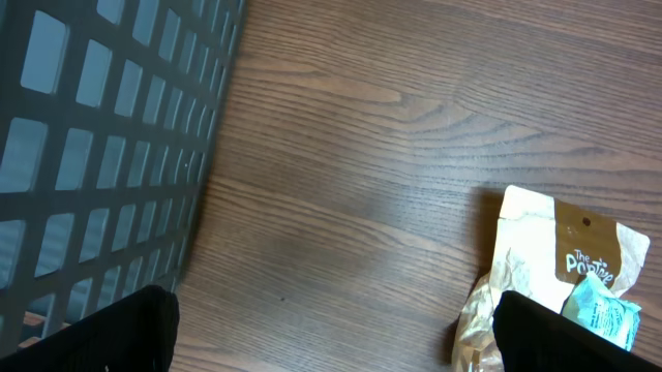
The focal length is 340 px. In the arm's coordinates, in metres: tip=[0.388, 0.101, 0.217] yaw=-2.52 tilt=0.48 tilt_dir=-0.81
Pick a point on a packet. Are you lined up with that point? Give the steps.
Packet: at (605, 314)
Going straight down, the gripper lands at: (347, 226)
Error right in the image ~ 0.186 m
Error up in the image ~ -0.052 m
Image right, in the arm's axes = (cos(yaw), sin(yaw)) = (cos(-2.52), sin(-2.52)) = (-0.813, -0.582)
Image up, in the arm's axes = (-sin(yaw), cos(yaw)) = (0.582, -0.813)
Move = error right * image right + error up * image up = 0.186 * (-0.813, -0.582) + (-0.052) * (0.582, -0.813) = (-0.181, -0.066) m
Target = tip + move = (0.388, 0.101) + (-0.181, -0.066) = (0.207, 0.035) m
Distance to move = sqrt((-0.181)**2 + (-0.066)**2) = 0.193 m
Lined up (within 0.02 m)? 0.193 >= 0.02, so no
